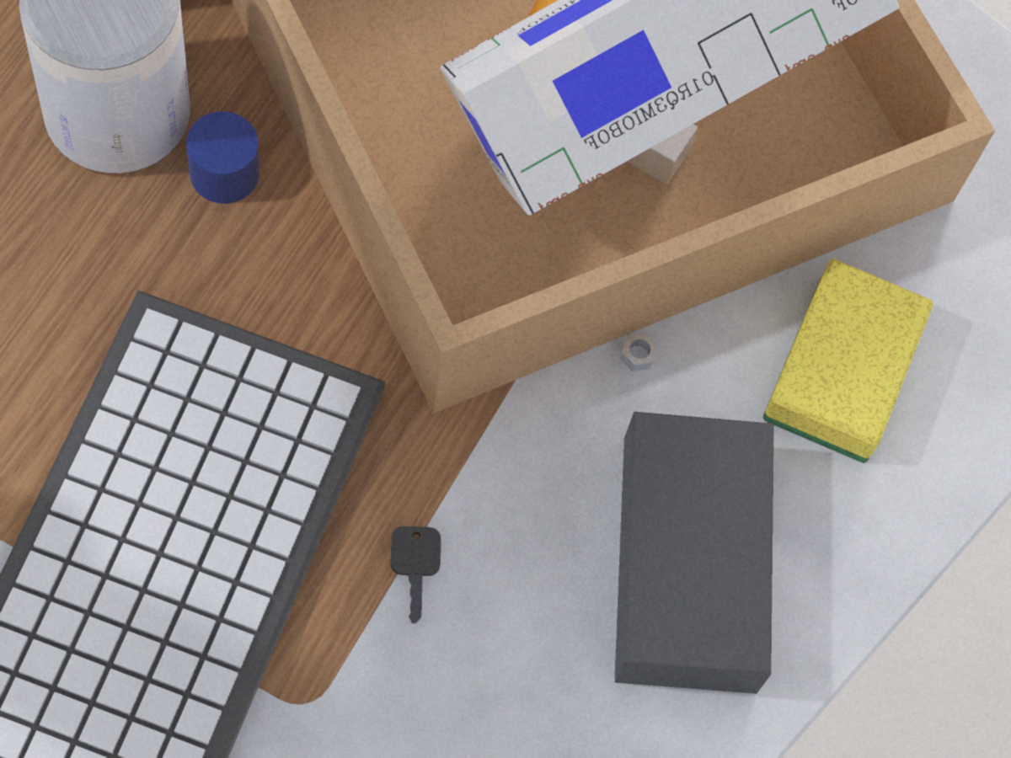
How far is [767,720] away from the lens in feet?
3.35

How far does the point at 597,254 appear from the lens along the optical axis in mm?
1105

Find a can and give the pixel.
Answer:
(109, 78)

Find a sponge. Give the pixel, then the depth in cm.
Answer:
(848, 360), 106.7 cm

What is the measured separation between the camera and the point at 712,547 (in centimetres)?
101.3

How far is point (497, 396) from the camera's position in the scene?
107.4 cm

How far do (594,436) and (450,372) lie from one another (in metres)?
0.09

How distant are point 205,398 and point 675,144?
271mm

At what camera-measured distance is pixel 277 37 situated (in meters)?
1.07

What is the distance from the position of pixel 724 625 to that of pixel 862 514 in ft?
0.36

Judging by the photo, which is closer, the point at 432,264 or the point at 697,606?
the point at 697,606

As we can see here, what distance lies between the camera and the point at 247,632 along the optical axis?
3.289 feet

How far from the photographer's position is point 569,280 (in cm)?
101.8

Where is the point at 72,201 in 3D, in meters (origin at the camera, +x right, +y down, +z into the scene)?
(-0.218, -0.089, 1.096)

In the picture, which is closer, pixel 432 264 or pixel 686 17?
pixel 686 17

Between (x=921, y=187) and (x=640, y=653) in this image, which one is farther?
(x=921, y=187)

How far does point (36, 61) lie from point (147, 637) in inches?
10.88

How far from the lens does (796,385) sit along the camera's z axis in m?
1.06

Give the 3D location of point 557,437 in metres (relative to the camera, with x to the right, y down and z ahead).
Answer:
(0.025, 0.029, 1.068)
